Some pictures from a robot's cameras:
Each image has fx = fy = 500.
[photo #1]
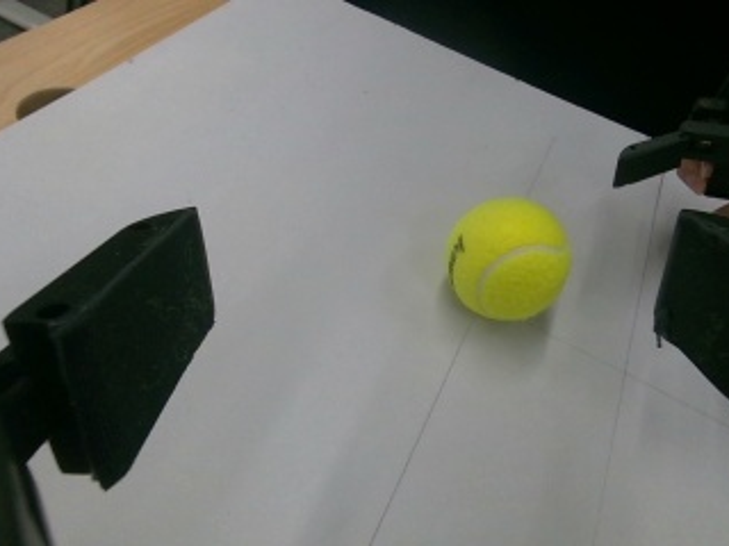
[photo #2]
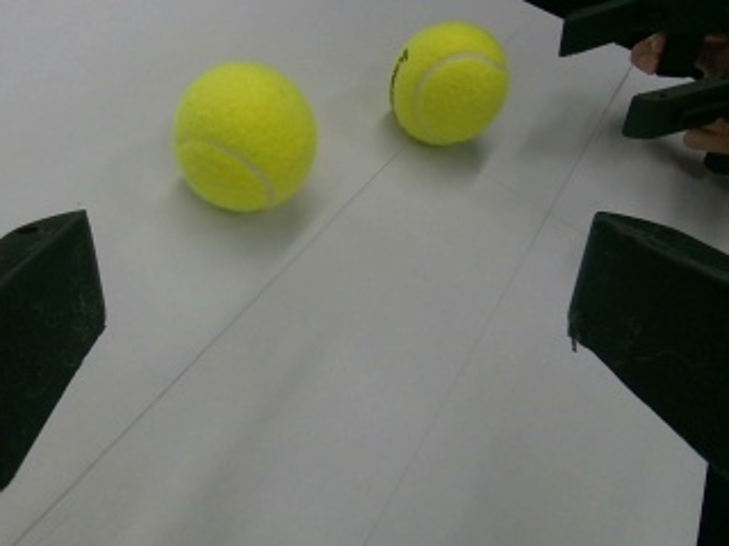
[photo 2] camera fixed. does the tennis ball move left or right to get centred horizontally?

right

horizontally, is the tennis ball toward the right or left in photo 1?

right

